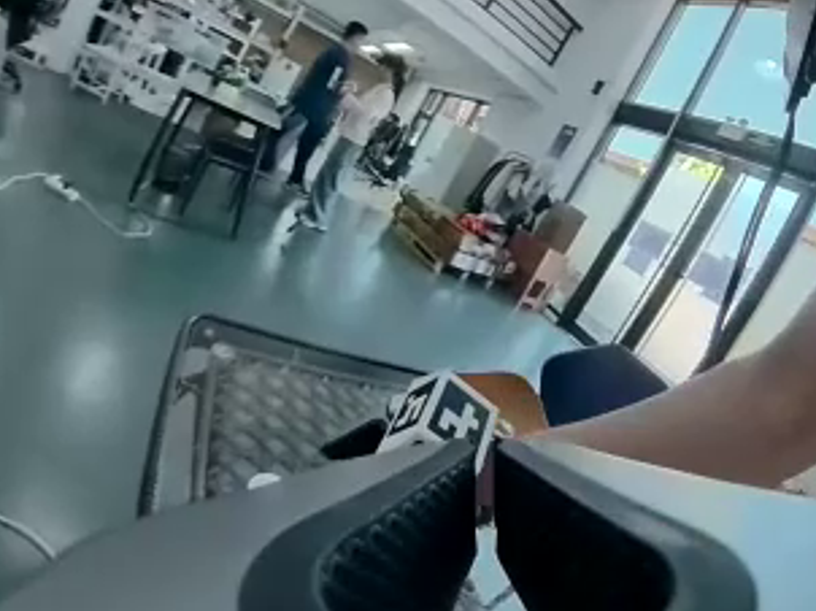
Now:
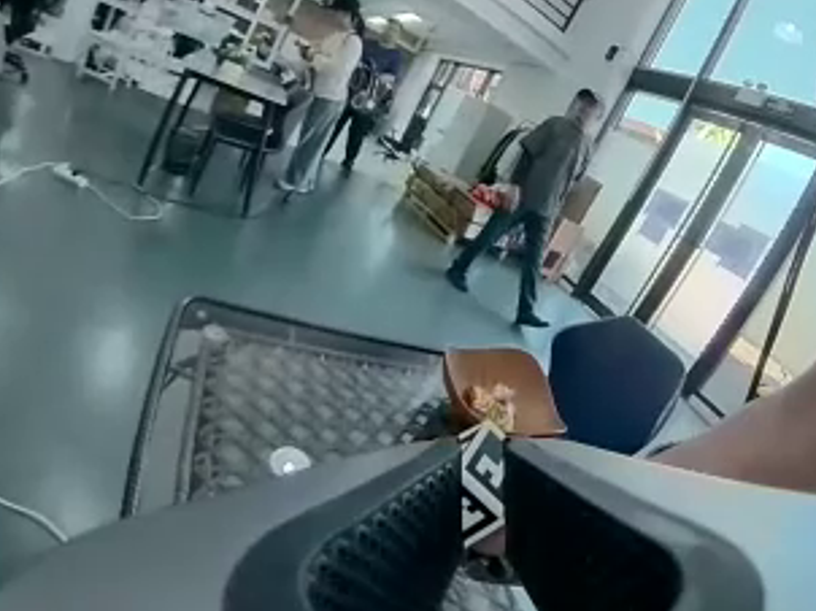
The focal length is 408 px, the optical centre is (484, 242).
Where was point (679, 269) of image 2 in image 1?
[663, 298]
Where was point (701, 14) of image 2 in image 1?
[684, 51]
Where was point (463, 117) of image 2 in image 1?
[451, 146]
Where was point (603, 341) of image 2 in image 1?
[591, 368]
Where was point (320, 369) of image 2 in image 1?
[324, 389]
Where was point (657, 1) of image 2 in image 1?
[643, 37]
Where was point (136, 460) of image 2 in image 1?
[152, 472]
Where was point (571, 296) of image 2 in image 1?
[556, 325]
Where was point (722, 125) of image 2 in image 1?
[705, 159]
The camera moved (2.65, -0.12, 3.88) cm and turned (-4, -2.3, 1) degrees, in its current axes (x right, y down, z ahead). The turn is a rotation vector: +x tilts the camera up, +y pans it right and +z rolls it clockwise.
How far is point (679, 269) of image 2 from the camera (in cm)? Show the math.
Same point in image 1: (663, 298)
Lens distortion: too large to triangulate
Estimated depth ≈ 370.6 cm
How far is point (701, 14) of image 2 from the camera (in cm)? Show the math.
Same point in image 1: (684, 51)
Lens distortion: too large to triangulate
Estimated depth ≈ 392.9 cm
